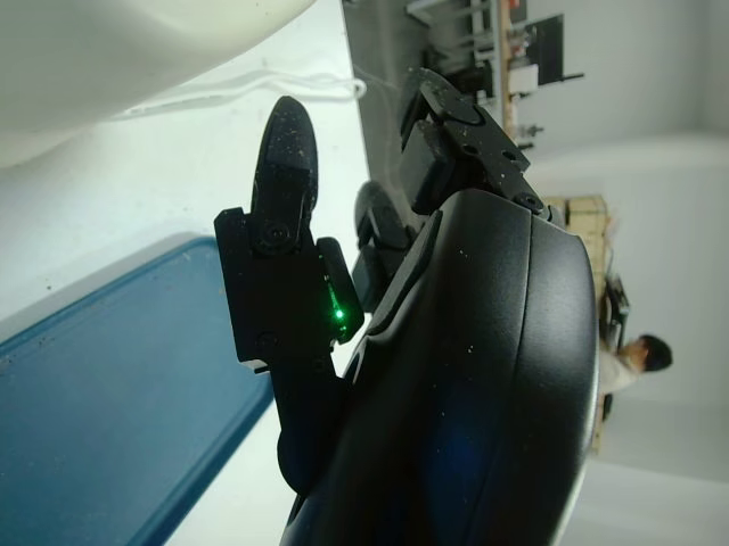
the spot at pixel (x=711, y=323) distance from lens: 358 cm
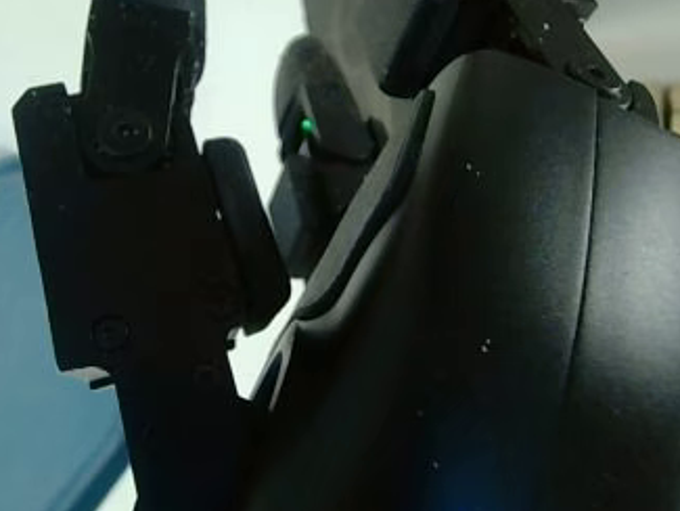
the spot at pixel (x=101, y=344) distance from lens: 7 cm
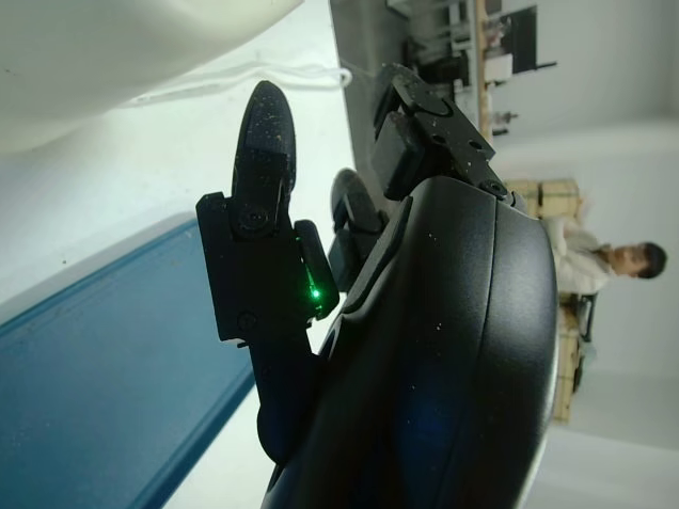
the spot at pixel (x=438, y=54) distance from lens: 363 cm
